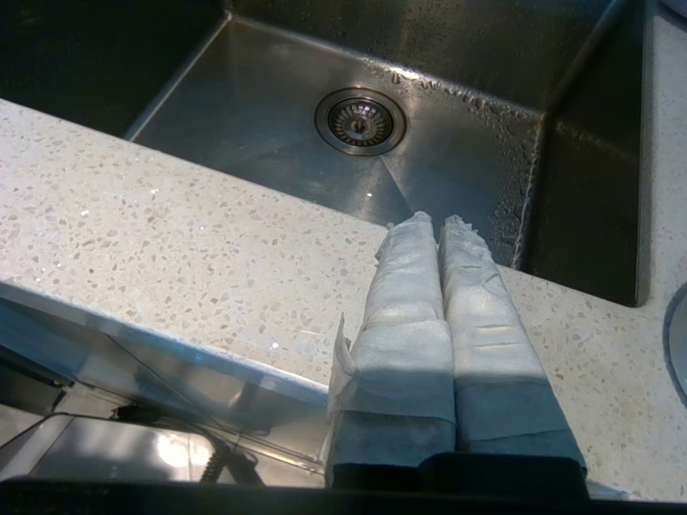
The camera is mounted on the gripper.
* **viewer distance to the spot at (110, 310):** 23.0 centimetres
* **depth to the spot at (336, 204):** 53.7 centimetres
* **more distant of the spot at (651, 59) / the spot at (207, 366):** the spot at (651, 59)
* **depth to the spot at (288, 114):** 59.8 centimetres
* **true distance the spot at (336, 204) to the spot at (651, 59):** 33.4 centimetres
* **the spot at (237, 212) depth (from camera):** 25.9 centimetres
